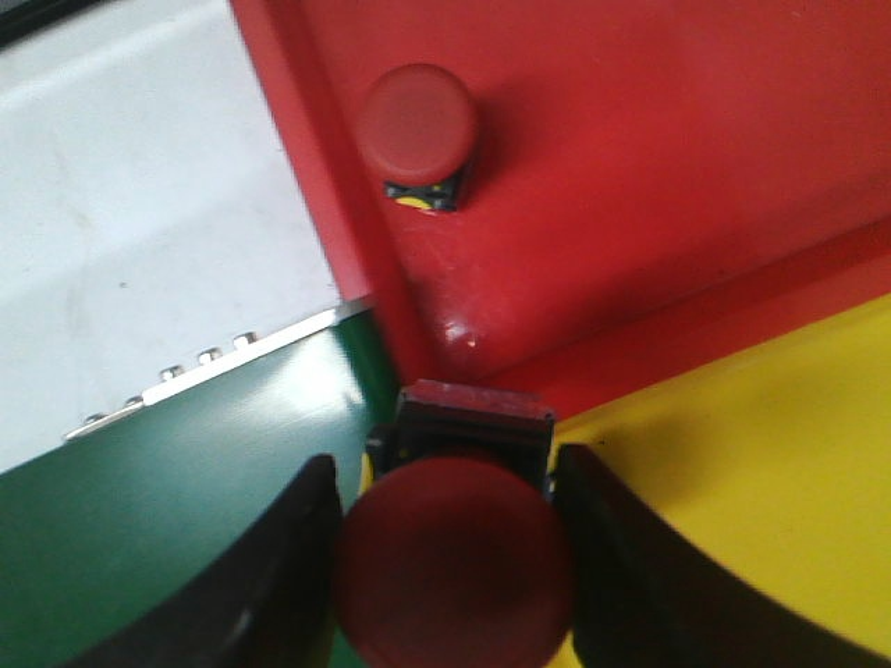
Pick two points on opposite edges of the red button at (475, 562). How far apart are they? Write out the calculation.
Physical size ≈ 3.2 cm
Opposite edges: (337, 562), (571, 562)
Size in pixels = 571 − 337 = 234 px
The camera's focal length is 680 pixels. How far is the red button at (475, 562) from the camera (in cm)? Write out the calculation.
Depth = focal length × physical size / size in pixels = 680 × 3.2 / 234 = 9.3 cm
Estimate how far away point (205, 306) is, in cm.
28.5
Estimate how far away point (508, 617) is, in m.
0.090
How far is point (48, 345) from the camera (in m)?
0.289
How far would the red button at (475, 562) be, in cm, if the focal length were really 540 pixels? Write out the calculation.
Depth = focal length × physical size / size in pixels = 540 × 3.2 / 234 = 7.4 cm
